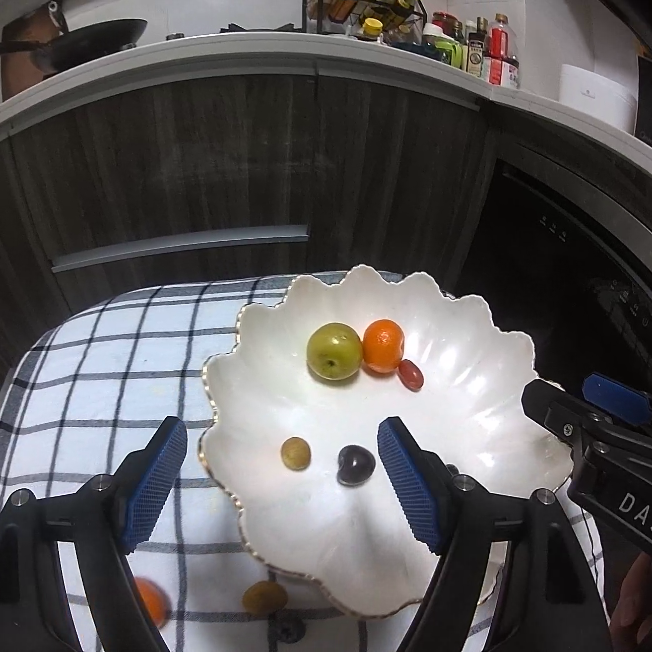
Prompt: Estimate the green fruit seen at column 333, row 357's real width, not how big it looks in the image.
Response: Around 47 millimetres.

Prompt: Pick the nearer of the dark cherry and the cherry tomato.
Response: The dark cherry.

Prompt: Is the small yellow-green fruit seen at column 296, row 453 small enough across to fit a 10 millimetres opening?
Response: No.

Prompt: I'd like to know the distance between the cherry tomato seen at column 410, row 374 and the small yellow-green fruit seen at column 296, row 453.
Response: Around 126 millimetres.

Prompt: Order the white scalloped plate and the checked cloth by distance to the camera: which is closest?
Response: The white scalloped plate.

